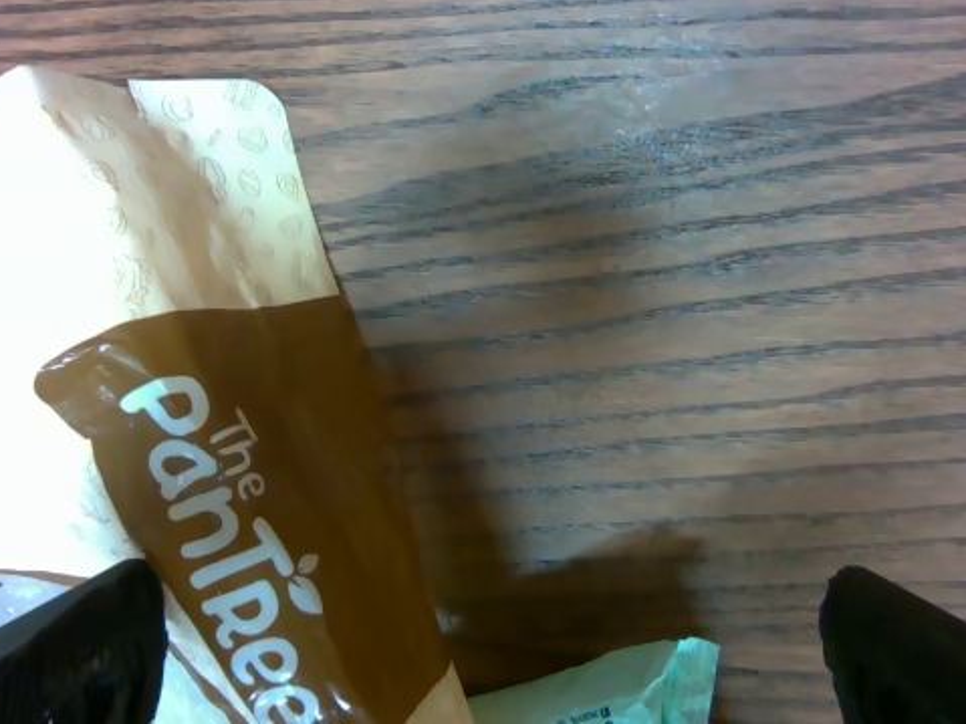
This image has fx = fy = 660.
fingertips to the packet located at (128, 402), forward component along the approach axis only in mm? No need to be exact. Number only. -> 5
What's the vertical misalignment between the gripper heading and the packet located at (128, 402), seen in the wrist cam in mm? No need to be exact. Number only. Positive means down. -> -29
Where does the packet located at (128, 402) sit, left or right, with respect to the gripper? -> left
